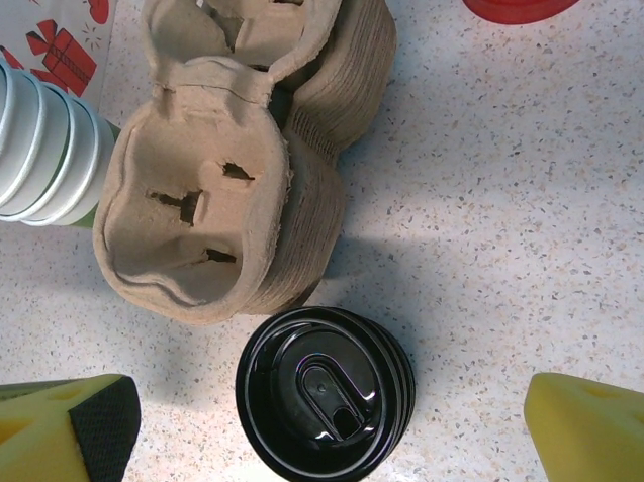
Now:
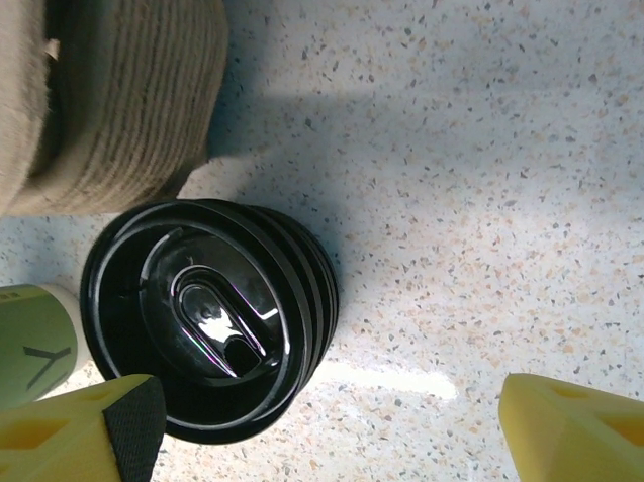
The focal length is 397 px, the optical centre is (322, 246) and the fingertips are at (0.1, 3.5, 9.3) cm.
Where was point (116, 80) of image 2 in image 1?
[293, 236]
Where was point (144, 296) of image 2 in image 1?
[274, 374]
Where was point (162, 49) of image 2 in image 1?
[314, 217]
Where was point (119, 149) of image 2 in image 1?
[286, 274]
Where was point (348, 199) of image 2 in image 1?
[420, 312]
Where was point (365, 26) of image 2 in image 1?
[431, 195]
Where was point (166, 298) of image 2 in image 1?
[291, 376]
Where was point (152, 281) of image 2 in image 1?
[282, 363]
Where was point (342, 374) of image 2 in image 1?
[416, 457]
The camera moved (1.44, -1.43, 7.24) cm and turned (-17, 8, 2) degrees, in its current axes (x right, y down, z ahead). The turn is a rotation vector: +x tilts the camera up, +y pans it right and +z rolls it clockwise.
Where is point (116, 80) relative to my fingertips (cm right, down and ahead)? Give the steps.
Same point in image 1: (293, 236)
Lens distortion: small
With the camera's turn undone = (293, 236) rotated by (17, -8, -2) degrees = (230, 114)
Disparity in x = 230 − 116 = 114 px
Pixels from centre = 230 − 322 = -92 px
Depth = (focal length × move right − pixels from centre × move ahead) ÷ disparity = (397 × 1.44 − (-92) × 7.24) ÷ 114 = (571.68 − (-666.08)) ÷ 114 = 1237.76 ÷ 114 = 10.9 cm
Right of the camera = (x − centre x) × depth ÷ focal length = (116 − 322) × 10.9 ÷ 397 = -5.7 cm
Down from the camera = (y − centre y) × depth ÷ focal length = (80 − 246) × 10.9 ÷ 397 = -4.6 cm
From the fingertips = (right, down, depth) − fingertips = (-5.7, -4.6, 10.9) − (0.1, 3.5, 9.3) = (-5.8, -8.1, 1.6) cm
Between the fingers? no
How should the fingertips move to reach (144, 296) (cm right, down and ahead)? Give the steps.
Same point in image 1: (274, 374)
Lens distortion: small
With the camera's turn undone = (274, 374) rotated by (17, -8, -2) degrees = (222, 256)
Disparity in x = 222 − 144 = 78 px
Pixels from centre = 222 − 322 = -100 px
Depth = (focal length × move right − pixels from centre × move ahead) ÷ disparity = (397 × 1.44 − (-100) × 7.24) ÷ 78 = (571.68 − (-724)) ÷ 78 = 1295.68 ÷ 78 = 16.6 cm
Right of the camera = (x − centre x) × depth ÷ focal length = (144 − 322) × 16.6 ÷ 397 = -7.4 cm
Down from the camera = (y − centre y) × depth ÷ focal length = (296 − 246) × 16.6 ÷ 397 = 2.1 cm
From the fingertips = (right, down, depth) − fingertips = (-7.4, 2.1, 16.6) − (0.1, 3.5, 9.3) = (-7.5, -1.4, 7.3) cm
Between the fingers? no
